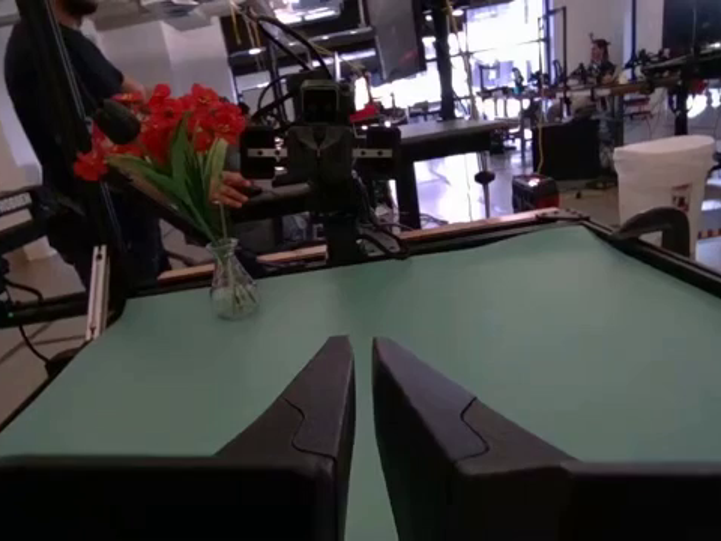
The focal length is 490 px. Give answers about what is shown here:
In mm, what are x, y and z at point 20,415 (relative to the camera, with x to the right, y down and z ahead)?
(-352, 150, 471)

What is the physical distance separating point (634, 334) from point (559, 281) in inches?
5.41

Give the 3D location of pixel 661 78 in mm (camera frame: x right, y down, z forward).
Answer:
(2477, -1585, 4251)

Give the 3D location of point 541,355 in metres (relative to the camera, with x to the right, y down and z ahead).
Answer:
(0.162, 0.077, 0.457)

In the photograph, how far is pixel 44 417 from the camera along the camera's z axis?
464 mm

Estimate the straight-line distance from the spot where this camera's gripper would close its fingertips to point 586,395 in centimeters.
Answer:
34.3

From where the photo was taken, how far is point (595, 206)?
390.4 centimetres

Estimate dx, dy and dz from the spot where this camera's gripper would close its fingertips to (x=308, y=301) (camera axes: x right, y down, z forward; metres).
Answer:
(-0.071, 0.022, 0.541)

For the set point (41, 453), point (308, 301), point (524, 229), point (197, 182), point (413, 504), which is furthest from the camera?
point (524, 229)

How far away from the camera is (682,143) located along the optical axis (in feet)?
9.443

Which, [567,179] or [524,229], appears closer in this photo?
[524,229]

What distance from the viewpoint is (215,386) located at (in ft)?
1.571

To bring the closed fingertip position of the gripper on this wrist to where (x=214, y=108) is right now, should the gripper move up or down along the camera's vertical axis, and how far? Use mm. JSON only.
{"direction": "up", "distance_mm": 183}

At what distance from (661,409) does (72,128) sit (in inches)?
29.44

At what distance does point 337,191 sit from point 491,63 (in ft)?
13.339

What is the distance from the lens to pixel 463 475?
0.062 m

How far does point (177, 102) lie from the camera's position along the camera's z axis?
0.486 meters

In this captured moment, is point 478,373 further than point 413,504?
Yes

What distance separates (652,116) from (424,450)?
5256 mm

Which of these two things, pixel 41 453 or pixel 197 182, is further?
pixel 197 182

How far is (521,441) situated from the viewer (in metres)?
0.065

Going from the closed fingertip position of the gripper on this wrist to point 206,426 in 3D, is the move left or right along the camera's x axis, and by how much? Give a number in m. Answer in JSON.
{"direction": "left", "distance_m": 0.136}

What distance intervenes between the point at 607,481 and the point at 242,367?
0.499 m

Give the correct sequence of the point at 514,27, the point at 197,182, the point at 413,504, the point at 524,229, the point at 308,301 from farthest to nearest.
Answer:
the point at 514,27, the point at 524,229, the point at 308,301, the point at 197,182, the point at 413,504

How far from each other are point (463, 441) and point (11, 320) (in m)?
0.899

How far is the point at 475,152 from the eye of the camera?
50.27 inches

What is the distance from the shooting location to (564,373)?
0.426 m
